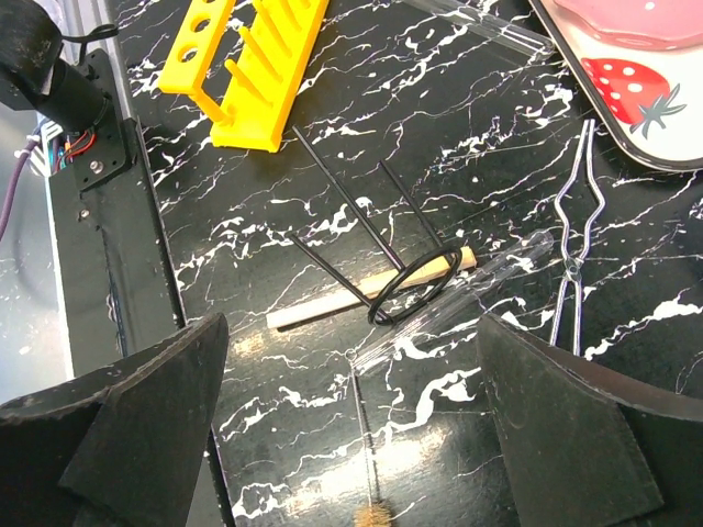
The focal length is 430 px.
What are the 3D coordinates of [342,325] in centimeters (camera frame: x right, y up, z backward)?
(-1.1, -4.7, -35.4)

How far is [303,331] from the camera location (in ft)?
1.188

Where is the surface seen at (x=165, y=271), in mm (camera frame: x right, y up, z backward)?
(-186, -3, -419)

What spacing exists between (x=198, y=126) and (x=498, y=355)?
0.439 meters

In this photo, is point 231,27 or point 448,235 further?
point 231,27

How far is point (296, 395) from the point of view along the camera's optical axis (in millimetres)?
348

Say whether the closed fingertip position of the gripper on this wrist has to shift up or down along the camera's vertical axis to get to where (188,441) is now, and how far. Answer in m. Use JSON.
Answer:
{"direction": "down", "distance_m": 0.027}

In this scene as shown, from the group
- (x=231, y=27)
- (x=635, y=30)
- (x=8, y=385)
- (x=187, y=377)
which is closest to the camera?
(x=187, y=377)

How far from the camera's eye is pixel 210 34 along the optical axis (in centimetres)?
36.7

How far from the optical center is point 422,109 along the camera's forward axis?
1.287ft

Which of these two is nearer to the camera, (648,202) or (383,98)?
(648,202)

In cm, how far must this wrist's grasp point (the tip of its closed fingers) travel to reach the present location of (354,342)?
20.2

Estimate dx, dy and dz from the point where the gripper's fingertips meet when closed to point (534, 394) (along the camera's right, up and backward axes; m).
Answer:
(0.044, -0.011, 0.048)

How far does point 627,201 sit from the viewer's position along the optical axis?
318 mm

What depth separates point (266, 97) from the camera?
427 mm

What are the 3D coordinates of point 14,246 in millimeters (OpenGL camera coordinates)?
(-393, 25, -491)

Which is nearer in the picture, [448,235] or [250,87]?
[448,235]

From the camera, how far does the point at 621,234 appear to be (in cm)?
31.3

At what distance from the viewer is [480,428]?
30.2 centimetres

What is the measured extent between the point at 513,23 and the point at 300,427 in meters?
0.401

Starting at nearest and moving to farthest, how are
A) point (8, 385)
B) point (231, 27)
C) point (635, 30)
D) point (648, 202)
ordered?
1. point (648, 202)
2. point (635, 30)
3. point (8, 385)
4. point (231, 27)

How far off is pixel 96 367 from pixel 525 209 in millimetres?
414

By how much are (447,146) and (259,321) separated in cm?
22.3

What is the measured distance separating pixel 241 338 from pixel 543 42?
372 millimetres

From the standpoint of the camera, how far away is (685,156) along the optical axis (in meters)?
0.305

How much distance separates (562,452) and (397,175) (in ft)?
1.035

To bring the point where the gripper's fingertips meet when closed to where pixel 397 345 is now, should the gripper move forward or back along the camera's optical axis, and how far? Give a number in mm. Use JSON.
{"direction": "forward", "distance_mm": 187}
